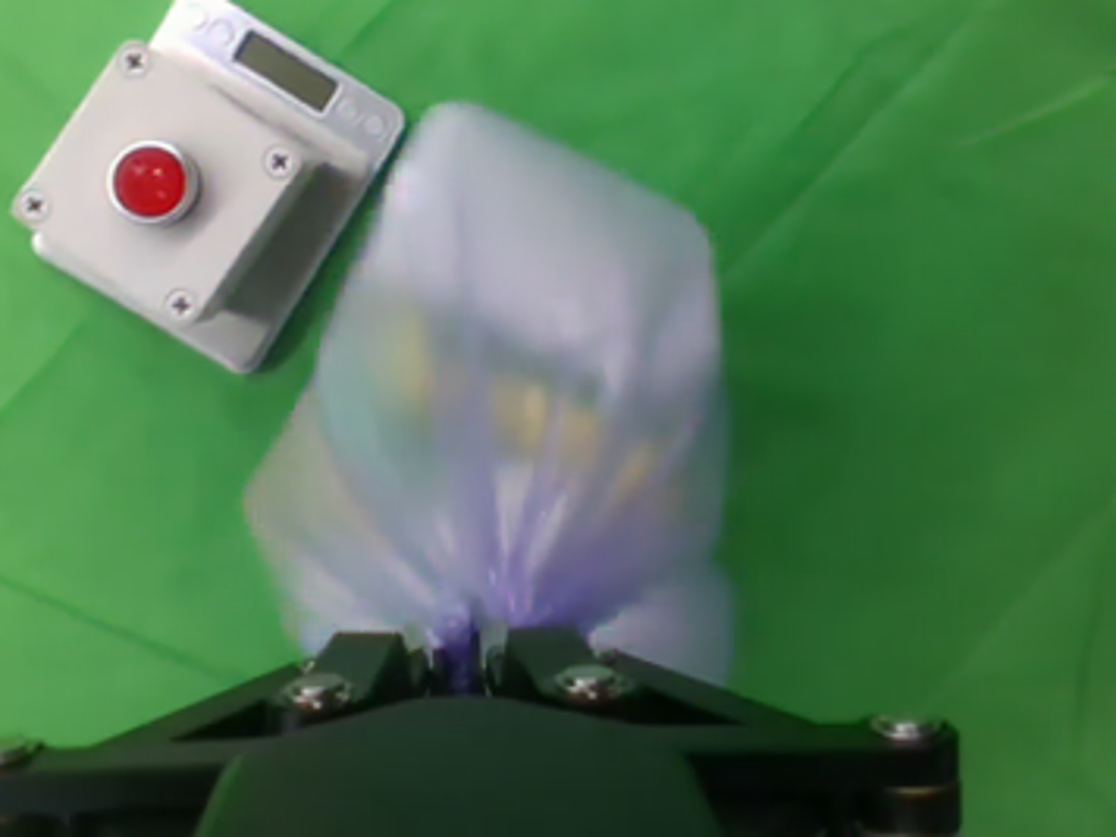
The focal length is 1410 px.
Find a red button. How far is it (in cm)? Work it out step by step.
Pixel: (152, 180)
Endpoints: (124, 154), (182, 212)
Size in the image = √((182 - 124)² + (212 - 154)²) = 82 px
True size ≈ 2.7 cm
Depth = focal length · true size / size in the image = 1410 · 2.7 / 82 = 46.4 cm
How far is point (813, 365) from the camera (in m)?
0.587
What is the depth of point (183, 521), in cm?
58.7
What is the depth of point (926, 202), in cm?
58.4
